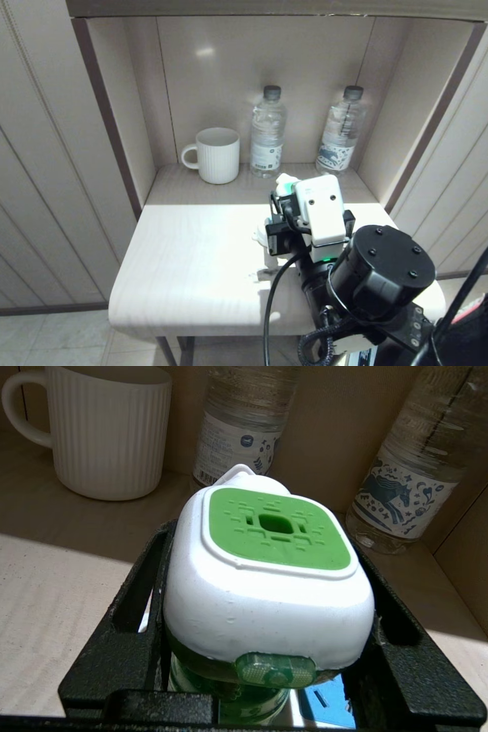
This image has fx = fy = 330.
sensor-to-pixel (x=338, y=436) distance (centimetres) = 32
sensor-to-power strip @ (x=330, y=706) distance (centimetres) = 16
sensor-to-pixel (x=240, y=449) distance (centimetres) = 26
